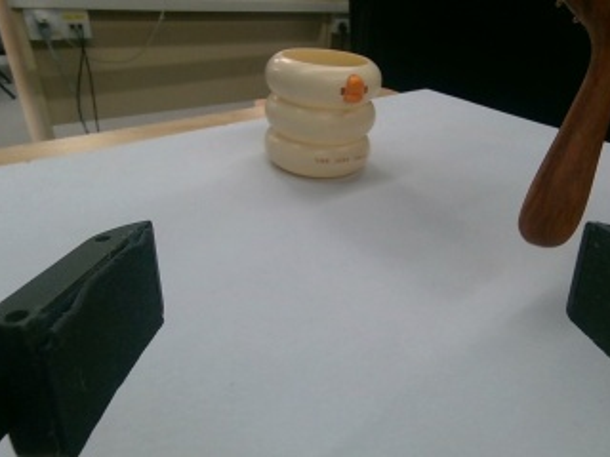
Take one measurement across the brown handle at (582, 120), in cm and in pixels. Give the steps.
Physical span ≈ 9.9 cm
Edge pixels: (541, 244), (606, 49)
Span in the image = √((606 - 541)² + (244 - 49)²) = 206 px
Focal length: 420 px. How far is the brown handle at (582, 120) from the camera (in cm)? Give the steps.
Depth = focal length · physical span / span in the image = 420 · 9.9 / 206 = 20.2 cm
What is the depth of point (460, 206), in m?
0.364
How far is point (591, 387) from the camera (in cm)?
20.8
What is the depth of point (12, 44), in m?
1.413
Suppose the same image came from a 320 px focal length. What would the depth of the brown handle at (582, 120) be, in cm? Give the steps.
Depth = focal length · physical span / span in the image = 320 · 9.9 / 206 = 15.4 cm
